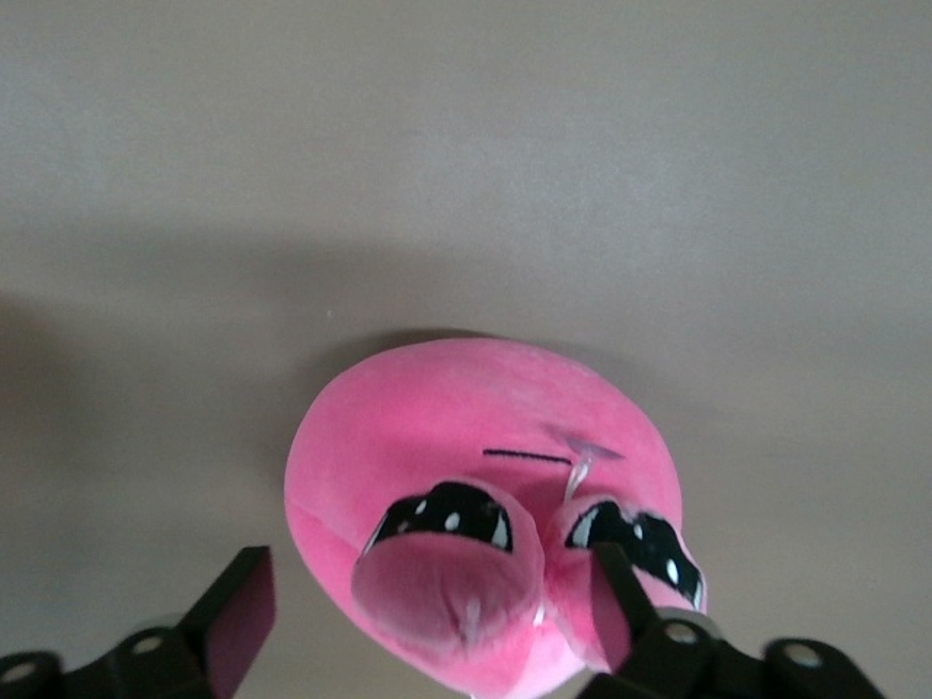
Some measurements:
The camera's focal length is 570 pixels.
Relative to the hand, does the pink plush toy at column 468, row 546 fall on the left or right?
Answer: Right
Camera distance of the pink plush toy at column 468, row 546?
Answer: 16.3 centimetres
